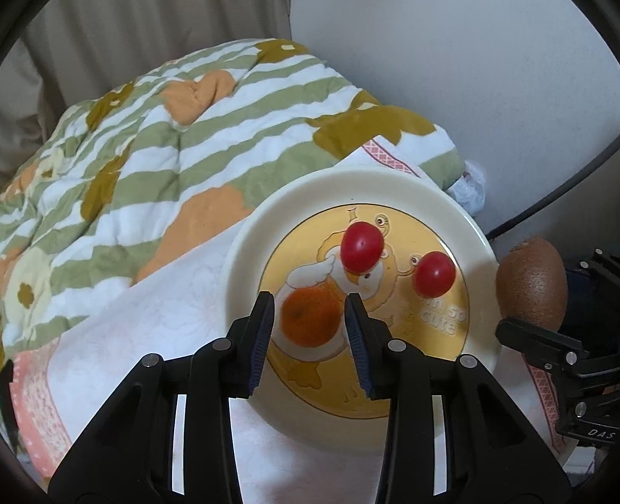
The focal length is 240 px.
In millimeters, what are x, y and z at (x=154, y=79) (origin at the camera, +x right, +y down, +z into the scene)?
(-541, -581, 552)

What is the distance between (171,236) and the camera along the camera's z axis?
14.05 inches

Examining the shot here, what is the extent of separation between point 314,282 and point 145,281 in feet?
0.548

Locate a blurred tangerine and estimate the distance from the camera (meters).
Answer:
(309, 318), 0.142 meters

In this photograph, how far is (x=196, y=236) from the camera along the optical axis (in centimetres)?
33.3

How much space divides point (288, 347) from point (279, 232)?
0.263ft

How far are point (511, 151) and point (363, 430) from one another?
0.633 metres

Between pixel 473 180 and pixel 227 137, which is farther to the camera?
pixel 473 180

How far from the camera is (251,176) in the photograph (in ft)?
1.219

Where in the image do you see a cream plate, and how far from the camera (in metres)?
[243,267], 0.151 metres

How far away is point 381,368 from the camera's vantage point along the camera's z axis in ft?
0.233

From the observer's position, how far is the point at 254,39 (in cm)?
71.1

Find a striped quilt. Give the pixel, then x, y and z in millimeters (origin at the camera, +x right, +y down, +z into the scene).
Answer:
(153, 133), at (-349, -256, 411)

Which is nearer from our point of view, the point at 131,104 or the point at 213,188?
the point at 213,188

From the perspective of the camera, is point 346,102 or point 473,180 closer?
point 346,102

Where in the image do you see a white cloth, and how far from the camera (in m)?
(161,311), 0.164 m

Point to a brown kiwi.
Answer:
[530,288]

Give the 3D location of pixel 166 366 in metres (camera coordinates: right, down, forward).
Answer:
(-0.049, 0.040, 0.067)

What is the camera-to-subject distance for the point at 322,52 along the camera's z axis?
0.739 m

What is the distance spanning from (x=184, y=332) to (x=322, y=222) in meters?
0.135

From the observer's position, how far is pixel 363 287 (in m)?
0.170

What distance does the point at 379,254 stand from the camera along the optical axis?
16.1 cm
